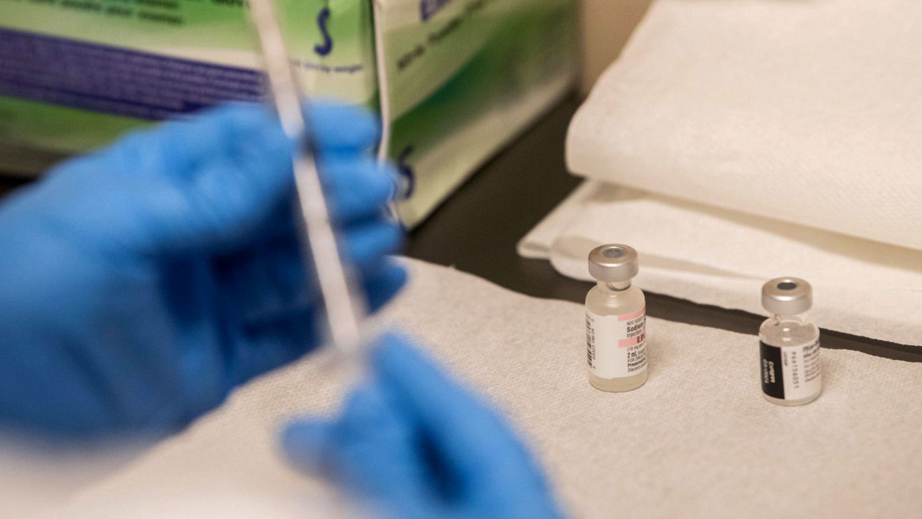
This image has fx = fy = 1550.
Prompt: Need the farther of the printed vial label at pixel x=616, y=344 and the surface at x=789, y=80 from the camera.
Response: The surface at x=789, y=80.

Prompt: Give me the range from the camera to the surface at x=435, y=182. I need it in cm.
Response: 51.6 centimetres.

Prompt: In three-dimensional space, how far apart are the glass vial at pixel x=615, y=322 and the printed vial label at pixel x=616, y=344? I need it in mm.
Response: 7 millimetres.

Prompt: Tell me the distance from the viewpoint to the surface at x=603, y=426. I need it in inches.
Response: 16.2 inches.

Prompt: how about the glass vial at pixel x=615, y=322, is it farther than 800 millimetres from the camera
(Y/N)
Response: N.

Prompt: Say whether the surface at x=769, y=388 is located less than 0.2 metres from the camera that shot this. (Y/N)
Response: N.

